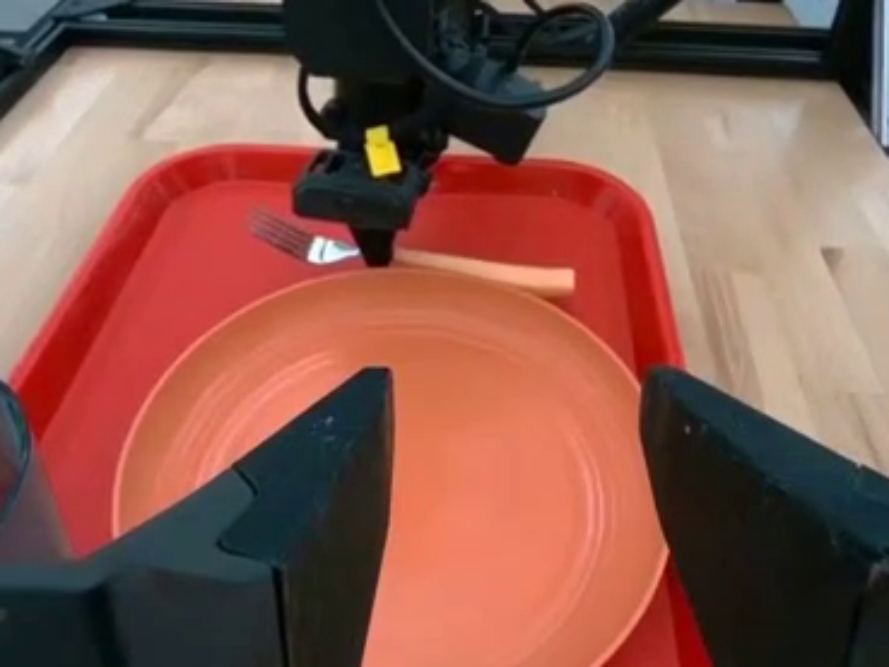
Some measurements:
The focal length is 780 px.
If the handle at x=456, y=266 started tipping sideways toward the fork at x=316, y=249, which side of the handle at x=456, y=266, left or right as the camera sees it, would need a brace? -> left
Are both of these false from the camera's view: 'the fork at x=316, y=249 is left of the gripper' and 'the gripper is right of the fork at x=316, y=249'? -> no
